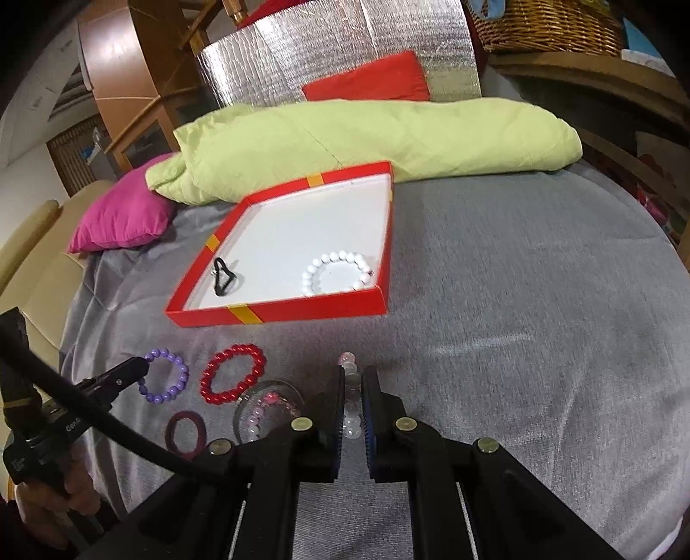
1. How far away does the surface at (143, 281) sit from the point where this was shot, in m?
0.43
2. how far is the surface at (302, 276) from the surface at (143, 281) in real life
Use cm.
42
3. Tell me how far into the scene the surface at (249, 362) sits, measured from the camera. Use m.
0.21
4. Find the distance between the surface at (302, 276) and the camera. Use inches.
10
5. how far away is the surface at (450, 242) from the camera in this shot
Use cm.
25
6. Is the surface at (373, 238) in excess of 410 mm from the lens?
no
